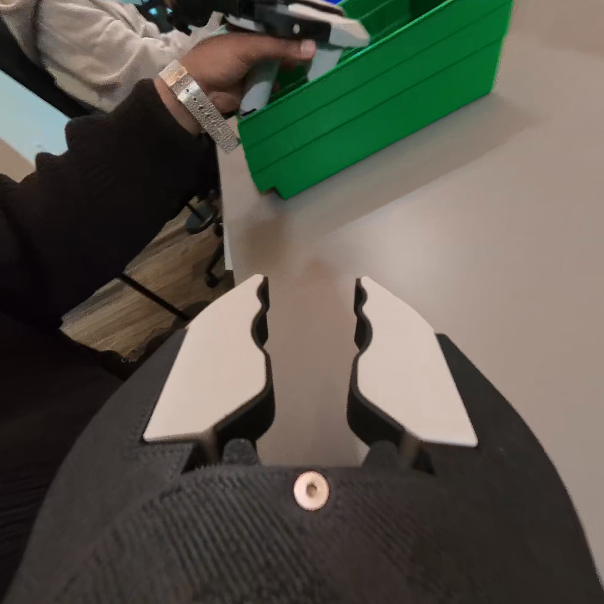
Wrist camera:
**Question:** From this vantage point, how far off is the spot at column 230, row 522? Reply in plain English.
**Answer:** Measured from the camera, the spot at column 230, row 522 is 4.8 centimeters away.

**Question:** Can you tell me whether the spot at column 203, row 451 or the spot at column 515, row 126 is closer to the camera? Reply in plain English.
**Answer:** Measured from the camera, the closer of the spot at column 203, row 451 and the spot at column 515, row 126 is the spot at column 203, row 451.

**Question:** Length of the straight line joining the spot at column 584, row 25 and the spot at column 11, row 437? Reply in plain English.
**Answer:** The distance of the spot at column 584, row 25 from the spot at column 11, row 437 is about 67.9 centimeters.

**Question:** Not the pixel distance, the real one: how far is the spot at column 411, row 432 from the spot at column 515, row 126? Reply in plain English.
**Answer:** Measured point to point, the spot at column 411, row 432 and the spot at column 515, row 126 are 33.6 centimeters apart.

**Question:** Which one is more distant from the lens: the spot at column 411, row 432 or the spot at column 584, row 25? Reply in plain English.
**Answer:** Given the spot at column 411, row 432 and the spot at column 584, row 25, the farther one from the lens is the spot at column 584, row 25.

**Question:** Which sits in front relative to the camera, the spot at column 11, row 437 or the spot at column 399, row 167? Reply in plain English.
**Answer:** The nearer to the camera, of the spot at column 11, row 437 and the spot at column 399, row 167, is the spot at column 11, row 437.

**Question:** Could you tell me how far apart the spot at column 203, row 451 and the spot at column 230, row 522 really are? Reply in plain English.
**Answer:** Measured in 3D, the distance from the spot at column 203, row 451 to the spot at column 230, row 522 is 2.0 centimeters.

